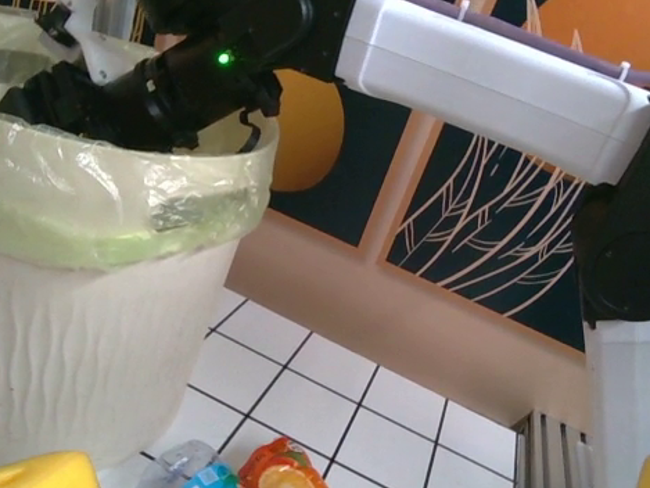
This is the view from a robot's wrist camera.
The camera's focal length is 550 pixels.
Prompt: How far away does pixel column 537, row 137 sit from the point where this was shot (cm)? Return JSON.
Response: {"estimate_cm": 32.0}

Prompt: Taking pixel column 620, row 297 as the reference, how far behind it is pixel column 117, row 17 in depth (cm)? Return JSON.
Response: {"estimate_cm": 42.3}

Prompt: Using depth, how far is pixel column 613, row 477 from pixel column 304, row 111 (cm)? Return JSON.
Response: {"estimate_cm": 54.1}

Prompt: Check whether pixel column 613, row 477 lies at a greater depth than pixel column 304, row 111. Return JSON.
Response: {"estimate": false}

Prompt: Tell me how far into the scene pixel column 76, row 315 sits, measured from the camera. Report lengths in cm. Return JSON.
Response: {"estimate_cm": 35.8}

